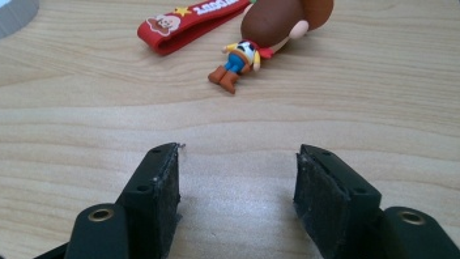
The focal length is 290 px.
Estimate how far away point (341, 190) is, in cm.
7.0
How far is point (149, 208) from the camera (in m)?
0.069
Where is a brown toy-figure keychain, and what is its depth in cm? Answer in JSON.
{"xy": [277, 20], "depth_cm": 13.6}
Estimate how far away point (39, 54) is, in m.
0.161
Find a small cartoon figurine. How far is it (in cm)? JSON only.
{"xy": [243, 56], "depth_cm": 13.7}
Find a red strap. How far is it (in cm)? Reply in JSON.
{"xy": [170, 29], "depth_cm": 14.9}
